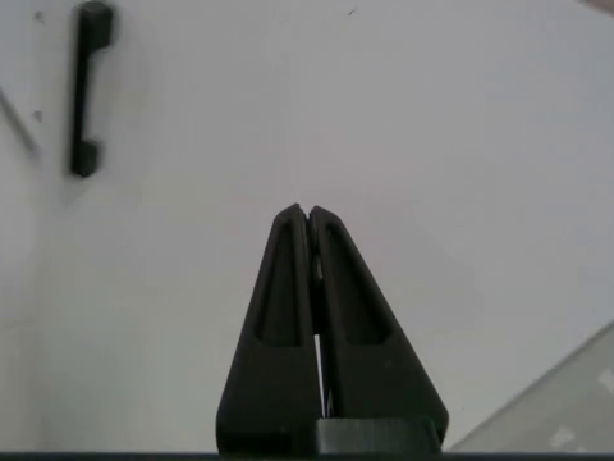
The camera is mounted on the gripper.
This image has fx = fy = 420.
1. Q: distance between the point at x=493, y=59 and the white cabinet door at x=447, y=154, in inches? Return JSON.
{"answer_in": 2.8}
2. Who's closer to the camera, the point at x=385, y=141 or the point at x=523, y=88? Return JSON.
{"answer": "point at x=523, y=88"}
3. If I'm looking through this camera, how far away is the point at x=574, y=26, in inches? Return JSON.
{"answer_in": 11.0}
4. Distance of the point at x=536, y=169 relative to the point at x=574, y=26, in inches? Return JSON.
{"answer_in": 3.7}
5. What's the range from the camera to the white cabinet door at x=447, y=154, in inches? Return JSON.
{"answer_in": 13.1}
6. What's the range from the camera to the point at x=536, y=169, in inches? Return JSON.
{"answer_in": 11.5}
